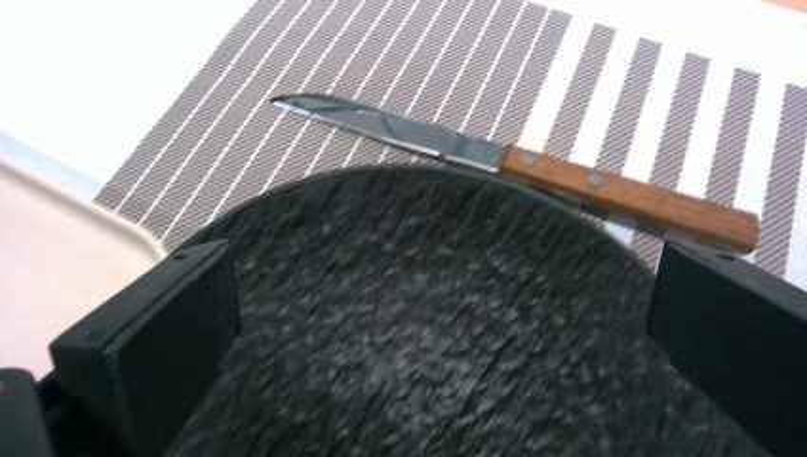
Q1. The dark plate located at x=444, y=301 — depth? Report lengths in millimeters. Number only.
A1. 144

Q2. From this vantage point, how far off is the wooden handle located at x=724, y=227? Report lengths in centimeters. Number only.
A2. 15.2

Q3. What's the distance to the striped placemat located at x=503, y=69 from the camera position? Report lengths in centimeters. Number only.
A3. 19.6

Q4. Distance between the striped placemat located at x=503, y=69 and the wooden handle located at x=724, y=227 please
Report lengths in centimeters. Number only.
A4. 11.2

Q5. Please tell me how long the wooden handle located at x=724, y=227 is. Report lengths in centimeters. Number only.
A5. 9.6

